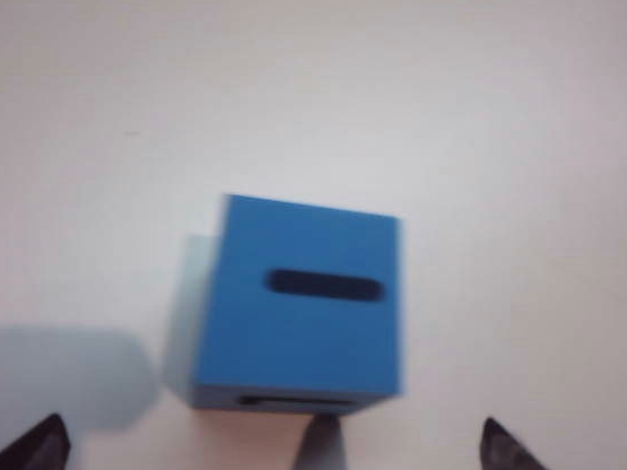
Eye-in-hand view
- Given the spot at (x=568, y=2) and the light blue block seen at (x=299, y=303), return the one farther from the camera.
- The spot at (x=568, y=2)
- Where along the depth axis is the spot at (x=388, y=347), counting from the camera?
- 12.9cm
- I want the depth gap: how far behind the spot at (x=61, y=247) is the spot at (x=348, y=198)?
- 3.2cm
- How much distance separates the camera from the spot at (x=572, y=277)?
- 21.1cm
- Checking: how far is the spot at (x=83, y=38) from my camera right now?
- 20.9cm
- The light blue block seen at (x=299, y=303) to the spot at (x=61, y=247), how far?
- 9.2cm
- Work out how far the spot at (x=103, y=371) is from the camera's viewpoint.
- 16.0cm
